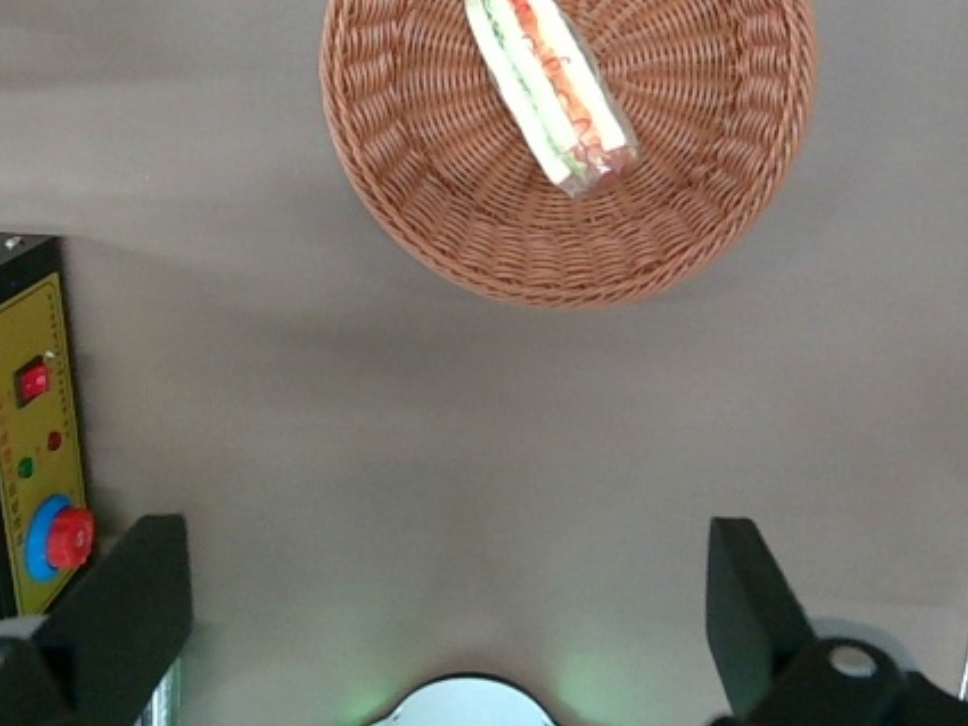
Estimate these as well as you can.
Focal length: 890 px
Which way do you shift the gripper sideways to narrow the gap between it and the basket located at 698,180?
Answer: right
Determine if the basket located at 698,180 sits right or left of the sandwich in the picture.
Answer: right
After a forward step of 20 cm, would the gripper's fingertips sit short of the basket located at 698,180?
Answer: yes
